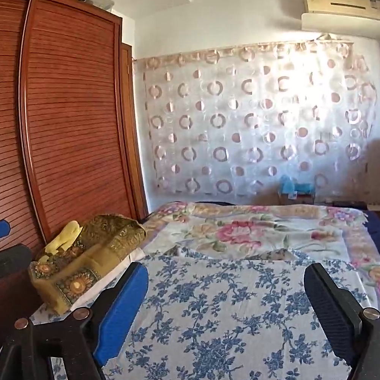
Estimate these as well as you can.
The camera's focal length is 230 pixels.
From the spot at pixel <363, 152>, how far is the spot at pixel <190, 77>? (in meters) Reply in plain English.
The distance of the spot at pixel <363, 152> from the spot at pixel <190, 77> is about 1.65m.
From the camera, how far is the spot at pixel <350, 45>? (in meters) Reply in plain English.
Seen from the camera, the spot at pixel <350, 45> lies at a depth of 1.37m.
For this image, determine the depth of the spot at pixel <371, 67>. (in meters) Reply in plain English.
In camera coordinates, the spot at pixel <371, 67> has a depth of 1.35m.
